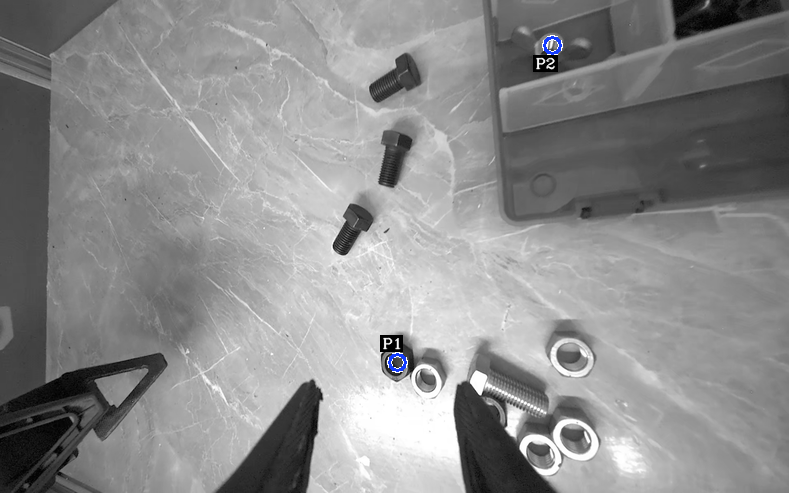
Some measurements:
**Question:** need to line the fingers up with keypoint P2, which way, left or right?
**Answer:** right

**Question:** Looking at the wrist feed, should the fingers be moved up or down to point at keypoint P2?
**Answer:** up

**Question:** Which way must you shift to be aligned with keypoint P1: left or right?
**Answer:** right

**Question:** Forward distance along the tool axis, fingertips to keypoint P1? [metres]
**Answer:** approx. 0.100 meters

